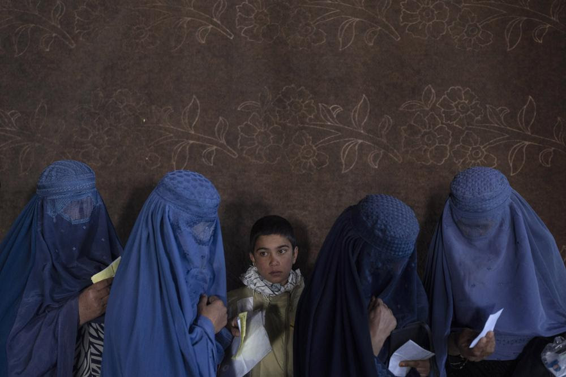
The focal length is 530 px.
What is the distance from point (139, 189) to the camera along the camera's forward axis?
123 inches

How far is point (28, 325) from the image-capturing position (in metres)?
2.23

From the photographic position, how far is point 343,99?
3150mm

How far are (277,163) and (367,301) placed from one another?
1108 millimetres

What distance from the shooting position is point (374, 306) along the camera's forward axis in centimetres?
229

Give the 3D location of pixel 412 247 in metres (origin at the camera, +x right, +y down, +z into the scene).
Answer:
(0.56, 0.26, 2.30)

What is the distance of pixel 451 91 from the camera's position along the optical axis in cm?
315

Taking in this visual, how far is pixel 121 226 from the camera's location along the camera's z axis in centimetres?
313

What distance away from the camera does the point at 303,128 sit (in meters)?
3.14

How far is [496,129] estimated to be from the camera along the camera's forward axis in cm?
315

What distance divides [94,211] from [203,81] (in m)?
1.08

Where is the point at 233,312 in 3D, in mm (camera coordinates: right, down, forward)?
(-250, 629, 2682)

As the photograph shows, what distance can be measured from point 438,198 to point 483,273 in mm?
757

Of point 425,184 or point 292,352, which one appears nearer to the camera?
point 292,352

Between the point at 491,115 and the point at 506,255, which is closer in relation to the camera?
the point at 506,255

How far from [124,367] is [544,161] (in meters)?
2.58

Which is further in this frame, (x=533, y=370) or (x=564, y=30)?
(x=564, y=30)

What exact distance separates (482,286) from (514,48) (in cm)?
156

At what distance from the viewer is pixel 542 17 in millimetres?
3215

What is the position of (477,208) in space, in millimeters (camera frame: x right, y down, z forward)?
(902, 92, 2455)

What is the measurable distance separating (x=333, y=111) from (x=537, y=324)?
156 cm
